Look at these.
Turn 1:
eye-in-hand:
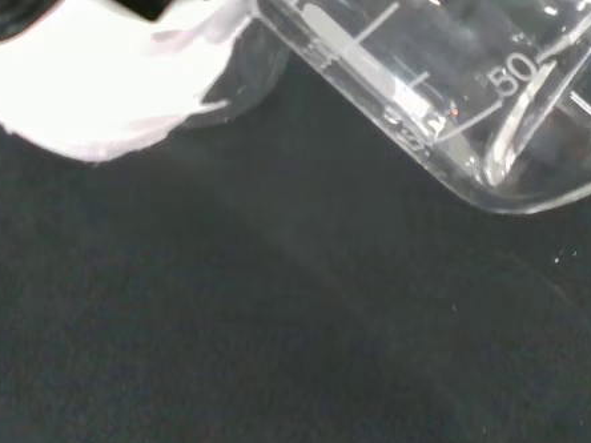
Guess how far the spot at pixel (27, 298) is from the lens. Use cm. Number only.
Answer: 23.4
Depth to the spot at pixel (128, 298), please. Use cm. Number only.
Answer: 23.6
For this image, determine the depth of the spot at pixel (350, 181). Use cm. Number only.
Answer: 24.8
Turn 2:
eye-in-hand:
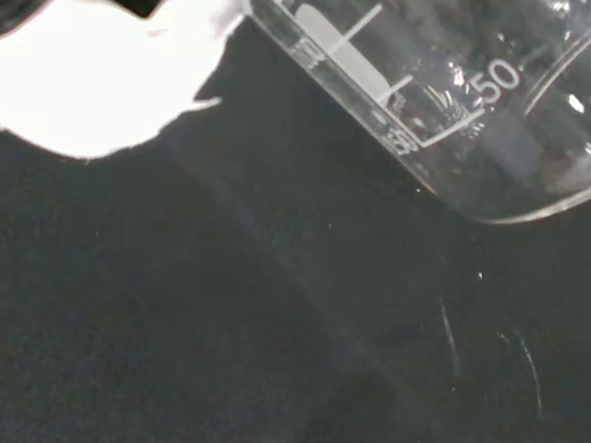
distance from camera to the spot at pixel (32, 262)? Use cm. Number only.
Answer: 24.2
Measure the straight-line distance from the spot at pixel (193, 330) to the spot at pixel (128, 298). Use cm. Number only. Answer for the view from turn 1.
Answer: 2.1
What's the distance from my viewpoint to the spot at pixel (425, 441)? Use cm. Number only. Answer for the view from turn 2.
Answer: 28.7
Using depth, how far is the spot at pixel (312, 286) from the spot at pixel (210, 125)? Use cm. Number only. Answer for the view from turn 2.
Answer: 6.3
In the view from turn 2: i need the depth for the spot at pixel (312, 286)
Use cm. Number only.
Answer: 27.2
